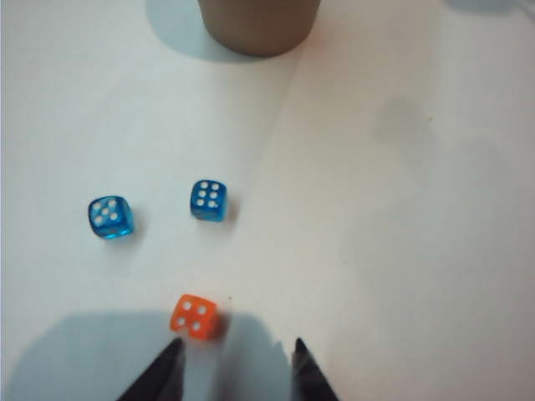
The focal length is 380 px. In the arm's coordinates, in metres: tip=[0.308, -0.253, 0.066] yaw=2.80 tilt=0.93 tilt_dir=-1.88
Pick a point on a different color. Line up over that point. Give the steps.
Different color: at (195, 316)
Spot straight below the gripper: (249, 358)
Gap right in the picture ≈ -0.016 m
Gap up in the picture ≈ 0.011 m
Picture right, in the arm's axes = (cos(yaw), sin(yaw)) = (cos(2.80), sin(2.80)) = (-0.942, 0.335)
Picture up, in the arm's axes = (-sin(yaw), cos(yaw)) = (-0.335, -0.942)
Move = gap right × picture right + gap up × picture up = -0.016 × (-0.942, 0.335) + 0.011 × (-0.335, -0.942) = (0.011, -0.016) m
New position = tip + move = (0.308, -0.253) + (0.011, -0.016) = (0.319, -0.269) m
Length of the move = √(0.011² + (-0.016)²) = 0.019 m
Already lined up (within 0.02 m)? 0.019 < 0.02, so yes
